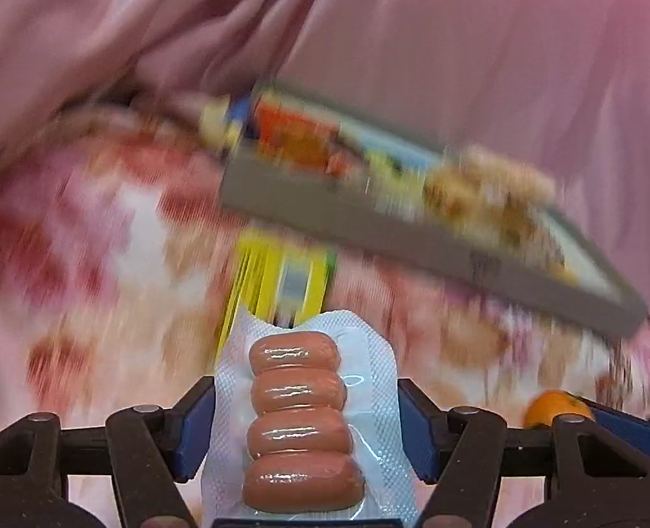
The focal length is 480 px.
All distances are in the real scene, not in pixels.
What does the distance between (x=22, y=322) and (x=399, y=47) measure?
0.409 meters

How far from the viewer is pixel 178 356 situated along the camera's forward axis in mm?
249

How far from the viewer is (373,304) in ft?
0.935

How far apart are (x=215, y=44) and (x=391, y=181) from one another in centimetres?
19.9

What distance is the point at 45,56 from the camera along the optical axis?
0.203m

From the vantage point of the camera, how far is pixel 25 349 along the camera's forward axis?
0.701 feet

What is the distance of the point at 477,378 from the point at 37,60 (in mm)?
327

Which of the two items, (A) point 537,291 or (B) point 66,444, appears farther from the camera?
(A) point 537,291

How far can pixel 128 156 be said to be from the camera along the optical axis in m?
0.276

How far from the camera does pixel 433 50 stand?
0.447 meters

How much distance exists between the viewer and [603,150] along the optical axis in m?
0.553

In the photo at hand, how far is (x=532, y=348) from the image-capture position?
31.4cm

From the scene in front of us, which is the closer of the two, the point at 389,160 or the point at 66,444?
the point at 66,444

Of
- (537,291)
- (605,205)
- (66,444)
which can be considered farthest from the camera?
(605,205)

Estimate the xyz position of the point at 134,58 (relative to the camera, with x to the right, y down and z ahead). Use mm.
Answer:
(-128, -141, 290)

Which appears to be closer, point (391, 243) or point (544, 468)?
point (544, 468)

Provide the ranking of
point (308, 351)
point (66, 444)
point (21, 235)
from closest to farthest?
1. point (66, 444)
2. point (308, 351)
3. point (21, 235)

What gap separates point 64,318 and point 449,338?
230mm

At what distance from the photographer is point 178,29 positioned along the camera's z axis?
32.6cm

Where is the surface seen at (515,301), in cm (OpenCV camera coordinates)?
(12.9, 2.5, 30.9)

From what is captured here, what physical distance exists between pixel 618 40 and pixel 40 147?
25.42 inches

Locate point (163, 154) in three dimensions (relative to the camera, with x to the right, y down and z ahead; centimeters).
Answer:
(-10.5, -7.2, 29.7)

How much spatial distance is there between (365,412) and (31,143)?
0.251 meters
